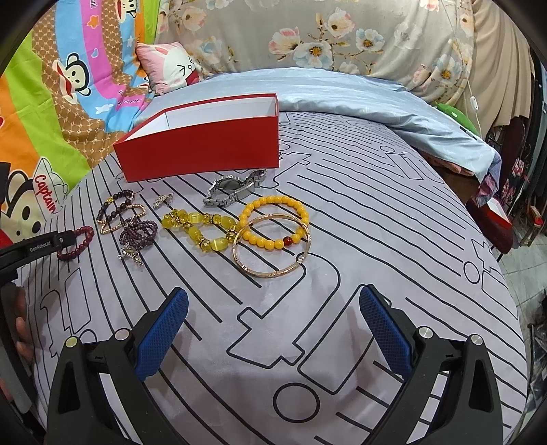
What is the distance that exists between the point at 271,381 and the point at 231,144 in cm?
23.2

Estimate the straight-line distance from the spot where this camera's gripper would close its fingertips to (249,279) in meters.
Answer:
0.028

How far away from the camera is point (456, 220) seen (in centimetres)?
18.1

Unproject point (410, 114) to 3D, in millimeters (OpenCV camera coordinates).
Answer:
(353, -301, 409)

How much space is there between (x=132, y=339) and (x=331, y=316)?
0.113 metres

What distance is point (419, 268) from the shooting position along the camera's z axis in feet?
0.475

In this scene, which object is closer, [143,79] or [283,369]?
[283,369]

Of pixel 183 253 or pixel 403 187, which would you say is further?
pixel 403 187

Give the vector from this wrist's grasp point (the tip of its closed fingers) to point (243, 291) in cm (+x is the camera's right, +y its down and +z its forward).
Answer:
(-2.3, 0.6, 1.2)

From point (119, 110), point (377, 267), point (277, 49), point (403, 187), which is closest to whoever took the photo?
point (377, 267)

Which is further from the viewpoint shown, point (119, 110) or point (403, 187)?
point (119, 110)

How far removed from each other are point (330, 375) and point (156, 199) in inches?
9.64

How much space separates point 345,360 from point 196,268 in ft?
0.408

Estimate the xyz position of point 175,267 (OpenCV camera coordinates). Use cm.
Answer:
(-8.0, 3.0, 15.7)

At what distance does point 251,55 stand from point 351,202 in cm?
121.0

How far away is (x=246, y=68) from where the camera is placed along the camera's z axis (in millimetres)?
970

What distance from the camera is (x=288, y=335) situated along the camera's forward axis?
0.118 meters

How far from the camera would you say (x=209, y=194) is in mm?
207

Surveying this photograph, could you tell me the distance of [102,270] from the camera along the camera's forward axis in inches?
5.92

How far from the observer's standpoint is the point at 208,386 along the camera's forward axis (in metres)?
0.094

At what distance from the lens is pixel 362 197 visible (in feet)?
0.689

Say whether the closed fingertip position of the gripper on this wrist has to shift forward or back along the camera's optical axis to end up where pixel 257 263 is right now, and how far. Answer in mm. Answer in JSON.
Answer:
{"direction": "forward", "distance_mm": 30}

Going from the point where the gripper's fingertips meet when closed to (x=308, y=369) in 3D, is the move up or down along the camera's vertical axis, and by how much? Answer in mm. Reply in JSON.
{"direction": "down", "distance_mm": 44}

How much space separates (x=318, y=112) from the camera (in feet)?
1.470

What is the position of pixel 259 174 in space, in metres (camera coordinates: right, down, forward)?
(-0.017, -0.064, 0.237)

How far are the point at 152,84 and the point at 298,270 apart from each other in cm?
111.2

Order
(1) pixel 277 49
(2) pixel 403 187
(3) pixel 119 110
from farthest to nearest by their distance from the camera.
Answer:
(1) pixel 277 49
(3) pixel 119 110
(2) pixel 403 187
